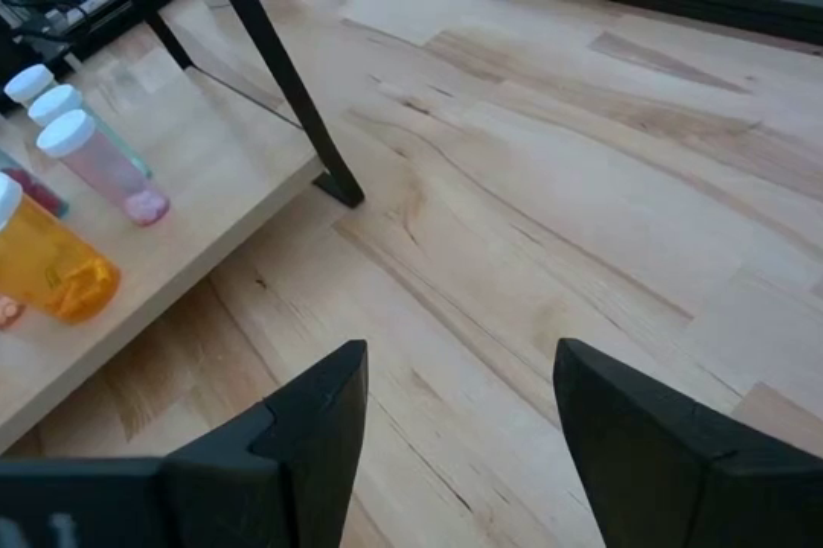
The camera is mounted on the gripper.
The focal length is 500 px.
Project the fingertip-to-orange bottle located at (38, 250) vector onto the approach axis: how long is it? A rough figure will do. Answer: Looks like 5 inches.
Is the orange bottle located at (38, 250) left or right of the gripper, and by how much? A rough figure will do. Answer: Maybe 7 inches left.
